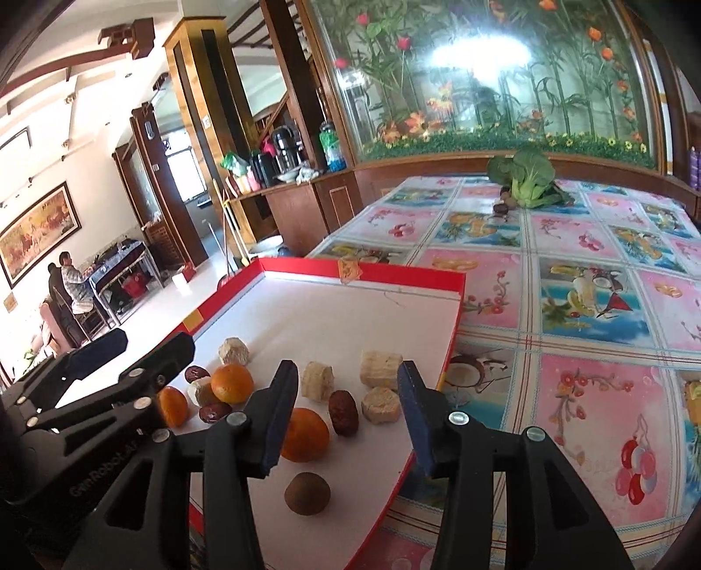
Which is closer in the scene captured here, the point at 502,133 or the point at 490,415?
the point at 490,415

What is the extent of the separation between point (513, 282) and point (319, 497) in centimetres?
24.2

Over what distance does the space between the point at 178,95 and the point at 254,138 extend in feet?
2.744

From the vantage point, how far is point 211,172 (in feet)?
5.807

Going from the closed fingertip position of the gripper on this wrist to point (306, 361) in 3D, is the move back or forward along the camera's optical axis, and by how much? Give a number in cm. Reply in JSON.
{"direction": "forward", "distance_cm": 7.5}

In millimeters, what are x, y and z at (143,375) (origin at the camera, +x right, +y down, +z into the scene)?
(-88, 34, 89)

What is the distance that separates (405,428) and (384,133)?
1420 millimetres

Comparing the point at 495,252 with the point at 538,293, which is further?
the point at 495,252

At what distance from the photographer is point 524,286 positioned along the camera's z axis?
0.218 metres

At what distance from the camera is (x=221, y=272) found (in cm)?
264.1

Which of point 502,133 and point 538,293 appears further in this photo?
point 502,133

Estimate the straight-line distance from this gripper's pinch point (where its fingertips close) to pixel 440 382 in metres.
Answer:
0.051

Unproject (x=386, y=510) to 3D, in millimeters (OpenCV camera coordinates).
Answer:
(17, 94, 90)

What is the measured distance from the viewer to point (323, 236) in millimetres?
1548

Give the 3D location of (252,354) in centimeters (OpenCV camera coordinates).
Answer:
(-8.4, 5.0, 22.5)

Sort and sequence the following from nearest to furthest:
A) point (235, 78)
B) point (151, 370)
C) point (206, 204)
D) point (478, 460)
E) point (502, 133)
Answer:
point (478, 460) < point (151, 370) < point (502, 133) < point (235, 78) < point (206, 204)

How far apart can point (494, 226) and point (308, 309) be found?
28.0cm

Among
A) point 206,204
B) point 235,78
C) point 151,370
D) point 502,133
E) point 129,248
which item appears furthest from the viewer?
point 206,204

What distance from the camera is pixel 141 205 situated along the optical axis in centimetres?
322.7

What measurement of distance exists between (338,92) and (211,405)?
5.033ft

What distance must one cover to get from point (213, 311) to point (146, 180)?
162.60 inches

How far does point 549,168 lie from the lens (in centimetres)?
31.1

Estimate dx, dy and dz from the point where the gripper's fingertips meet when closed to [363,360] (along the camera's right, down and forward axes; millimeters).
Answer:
(9, 4, 38)

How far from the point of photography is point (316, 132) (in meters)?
1.351

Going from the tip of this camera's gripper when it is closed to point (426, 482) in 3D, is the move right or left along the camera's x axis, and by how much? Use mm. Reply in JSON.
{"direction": "right", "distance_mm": 41}

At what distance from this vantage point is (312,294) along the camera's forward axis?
11.15 inches

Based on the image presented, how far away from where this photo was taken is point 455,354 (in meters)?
0.183
